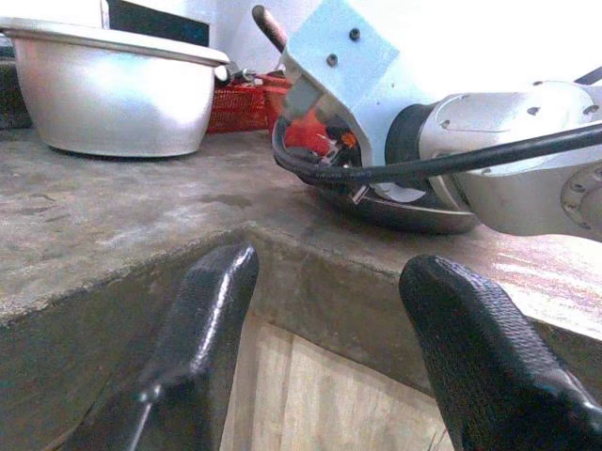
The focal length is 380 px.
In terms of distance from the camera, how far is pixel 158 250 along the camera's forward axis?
0.230m

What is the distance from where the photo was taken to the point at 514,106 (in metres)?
0.151

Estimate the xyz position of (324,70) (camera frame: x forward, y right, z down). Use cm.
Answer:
(18.5, 1.0, -7.5)

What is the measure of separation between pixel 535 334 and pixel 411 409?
0.829ft

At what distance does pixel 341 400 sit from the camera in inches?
12.48

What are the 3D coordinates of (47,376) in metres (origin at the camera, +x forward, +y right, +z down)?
(0.181, -0.122, 0.072)

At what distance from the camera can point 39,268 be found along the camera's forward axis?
0.639 feet

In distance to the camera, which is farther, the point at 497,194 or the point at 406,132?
the point at 406,132

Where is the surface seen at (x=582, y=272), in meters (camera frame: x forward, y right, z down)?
(0.279, 0.204, 0.035)

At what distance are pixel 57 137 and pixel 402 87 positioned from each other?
0.368 metres

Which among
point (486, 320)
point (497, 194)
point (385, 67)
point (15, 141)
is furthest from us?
point (15, 141)

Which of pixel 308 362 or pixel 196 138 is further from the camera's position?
pixel 196 138

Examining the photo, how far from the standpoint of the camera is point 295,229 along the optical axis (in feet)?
0.952

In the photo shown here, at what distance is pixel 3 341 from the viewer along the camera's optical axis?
0.519 feet

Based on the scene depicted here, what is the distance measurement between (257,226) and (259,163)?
0.657ft

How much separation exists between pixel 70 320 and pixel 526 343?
7.60 inches

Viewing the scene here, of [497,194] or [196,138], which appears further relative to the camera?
[196,138]

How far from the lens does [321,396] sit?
327 millimetres

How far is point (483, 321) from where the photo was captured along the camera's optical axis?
6.8cm

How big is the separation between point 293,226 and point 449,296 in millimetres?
221

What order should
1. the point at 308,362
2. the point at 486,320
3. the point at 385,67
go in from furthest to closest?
the point at 308,362
the point at 385,67
the point at 486,320

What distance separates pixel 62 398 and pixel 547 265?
0.323 metres

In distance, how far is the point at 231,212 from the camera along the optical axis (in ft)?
1.009
